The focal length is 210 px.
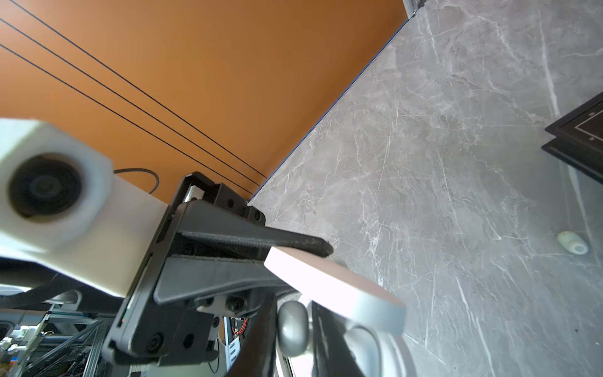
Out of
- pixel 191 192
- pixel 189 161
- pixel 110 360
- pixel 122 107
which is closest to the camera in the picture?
pixel 110 360

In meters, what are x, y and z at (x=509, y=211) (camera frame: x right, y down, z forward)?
(0.263, 0.034, 0.259)

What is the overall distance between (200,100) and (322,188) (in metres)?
0.35

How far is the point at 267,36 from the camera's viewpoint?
19.18 inches

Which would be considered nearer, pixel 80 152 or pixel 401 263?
pixel 80 152

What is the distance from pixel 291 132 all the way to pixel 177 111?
0.995 ft

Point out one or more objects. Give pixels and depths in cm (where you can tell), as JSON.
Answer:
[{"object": "rounded bud", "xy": [292, 329], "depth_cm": 7.9}, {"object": "lid", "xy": [326, 283], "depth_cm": 6.6}, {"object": "white bud", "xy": [572, 243]}]

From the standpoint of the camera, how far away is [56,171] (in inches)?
2.75

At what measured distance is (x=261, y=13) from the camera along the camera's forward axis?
46.0cm

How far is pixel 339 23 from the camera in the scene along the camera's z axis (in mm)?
529

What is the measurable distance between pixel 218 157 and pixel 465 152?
556mm

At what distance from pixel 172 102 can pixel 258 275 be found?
0.53 m

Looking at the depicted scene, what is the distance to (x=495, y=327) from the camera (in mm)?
226

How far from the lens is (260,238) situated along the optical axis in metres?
0.10

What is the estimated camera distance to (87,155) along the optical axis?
7.6cm

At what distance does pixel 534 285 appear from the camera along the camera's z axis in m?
0.22

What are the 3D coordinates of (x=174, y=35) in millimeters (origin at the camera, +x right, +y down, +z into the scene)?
(-243, -279, 428)

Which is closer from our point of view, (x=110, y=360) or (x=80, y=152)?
(x=80, y=152)
